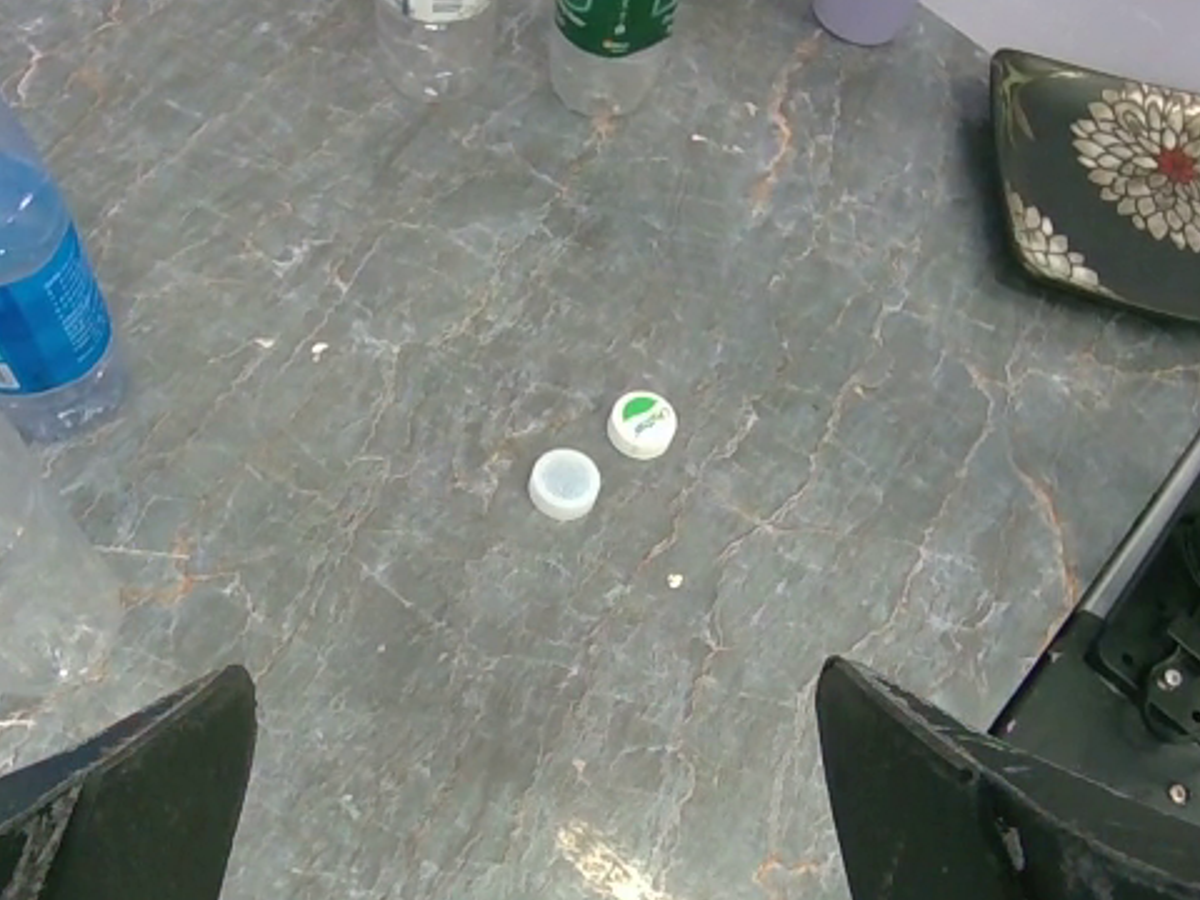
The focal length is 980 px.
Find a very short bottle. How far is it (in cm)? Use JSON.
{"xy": [613, 6], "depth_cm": 49.4}
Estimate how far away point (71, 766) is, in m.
0.10
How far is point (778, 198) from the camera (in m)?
0.56
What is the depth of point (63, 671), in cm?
38.0
